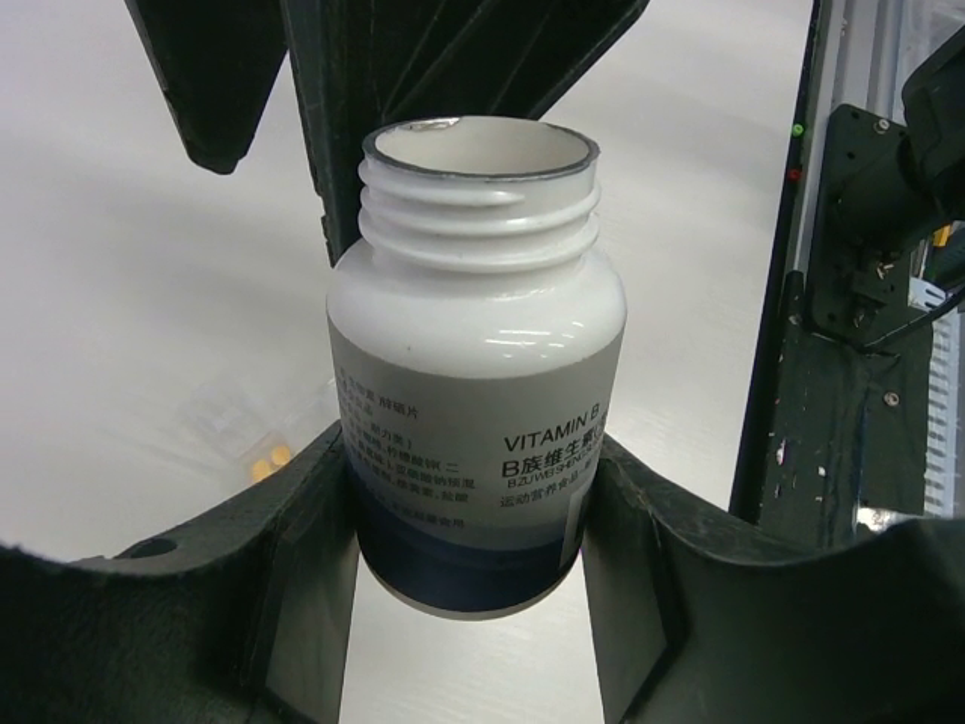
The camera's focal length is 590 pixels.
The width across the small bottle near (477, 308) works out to 0.05 meters.
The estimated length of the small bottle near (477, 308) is 0.09 meters.
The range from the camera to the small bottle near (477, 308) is 0.08 meters.
